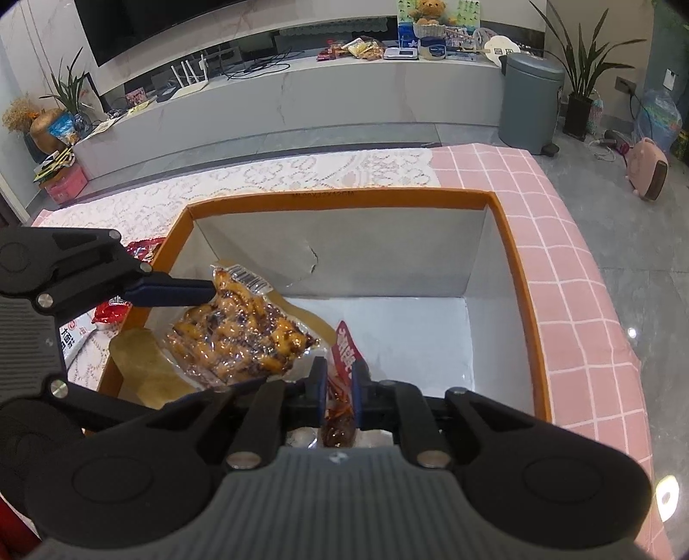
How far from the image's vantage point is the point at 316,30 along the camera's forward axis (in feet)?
3.964

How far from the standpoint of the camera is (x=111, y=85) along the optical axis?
1325mm

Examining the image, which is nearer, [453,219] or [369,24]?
[453,219]

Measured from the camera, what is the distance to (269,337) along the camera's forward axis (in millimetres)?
158

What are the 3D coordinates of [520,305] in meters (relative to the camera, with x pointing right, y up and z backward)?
(0.088, -0.006, -0.141)

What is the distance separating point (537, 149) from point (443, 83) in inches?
18.72

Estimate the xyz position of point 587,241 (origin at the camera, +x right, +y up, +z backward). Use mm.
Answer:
(777, 159, -791)

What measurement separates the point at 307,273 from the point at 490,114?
137.0 centimetres

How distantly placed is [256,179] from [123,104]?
196.7 centimetres

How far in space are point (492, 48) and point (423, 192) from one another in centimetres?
136.9

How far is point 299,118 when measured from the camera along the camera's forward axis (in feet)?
4.368

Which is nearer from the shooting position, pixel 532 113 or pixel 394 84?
pixel 532 113

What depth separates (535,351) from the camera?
0.121 meters

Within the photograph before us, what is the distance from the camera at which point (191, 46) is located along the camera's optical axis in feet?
3.936

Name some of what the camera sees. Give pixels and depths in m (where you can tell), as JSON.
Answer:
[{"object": "slim red-labelled pouch", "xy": [342, 375]}, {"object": "pink checked cloth", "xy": [572, 267], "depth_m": 0.271}]

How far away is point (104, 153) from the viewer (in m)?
1.459

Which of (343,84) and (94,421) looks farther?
(343,84)

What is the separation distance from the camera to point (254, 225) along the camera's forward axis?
221 mm
